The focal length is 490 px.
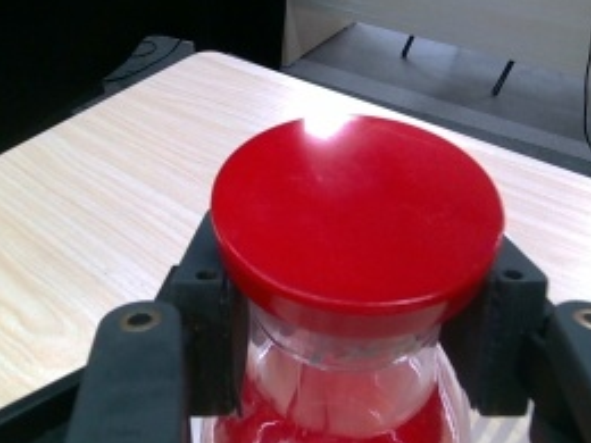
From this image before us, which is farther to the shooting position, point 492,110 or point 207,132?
point 492,110

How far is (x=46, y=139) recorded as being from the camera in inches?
17.96

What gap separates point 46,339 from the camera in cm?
30.1

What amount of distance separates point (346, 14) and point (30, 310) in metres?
1.670

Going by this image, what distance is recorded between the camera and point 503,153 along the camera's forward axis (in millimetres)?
435

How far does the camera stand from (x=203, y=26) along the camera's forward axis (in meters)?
1.263

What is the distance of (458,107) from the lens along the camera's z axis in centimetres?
176.7

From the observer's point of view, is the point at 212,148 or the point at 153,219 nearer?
the point at 153,219

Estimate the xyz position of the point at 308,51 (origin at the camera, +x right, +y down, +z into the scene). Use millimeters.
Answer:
(54, -739, 2115)

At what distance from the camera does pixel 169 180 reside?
0.410m

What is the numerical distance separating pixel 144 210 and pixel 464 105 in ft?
5.359

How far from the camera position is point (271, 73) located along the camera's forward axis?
1.790 feet

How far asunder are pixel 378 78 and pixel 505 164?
5.252 feet

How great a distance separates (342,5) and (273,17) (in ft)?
1.416

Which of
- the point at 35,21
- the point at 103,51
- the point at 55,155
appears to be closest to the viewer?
the point at 55,155

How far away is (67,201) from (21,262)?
66 millimetres

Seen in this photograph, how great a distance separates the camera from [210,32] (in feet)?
4.180

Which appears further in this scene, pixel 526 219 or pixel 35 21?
pixel 35 21

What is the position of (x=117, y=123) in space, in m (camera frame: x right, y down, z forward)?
(-0.173, -0.095, 0.475)

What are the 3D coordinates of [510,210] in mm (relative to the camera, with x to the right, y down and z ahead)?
(166, -9, 381)

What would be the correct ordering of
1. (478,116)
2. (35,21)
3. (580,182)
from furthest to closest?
(478,116) → (35,21) → (580,182)

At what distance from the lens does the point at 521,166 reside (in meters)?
0.421

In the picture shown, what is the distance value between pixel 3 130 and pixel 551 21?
1453 mm
